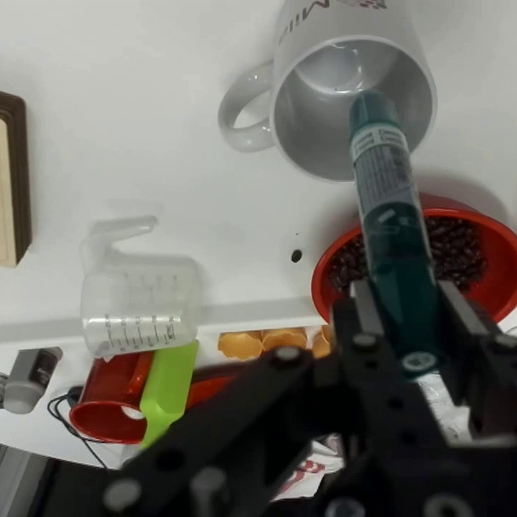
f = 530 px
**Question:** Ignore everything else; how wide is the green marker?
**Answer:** 2.0 cm

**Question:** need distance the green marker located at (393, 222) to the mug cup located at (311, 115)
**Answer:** Looks like 16.6 cm.

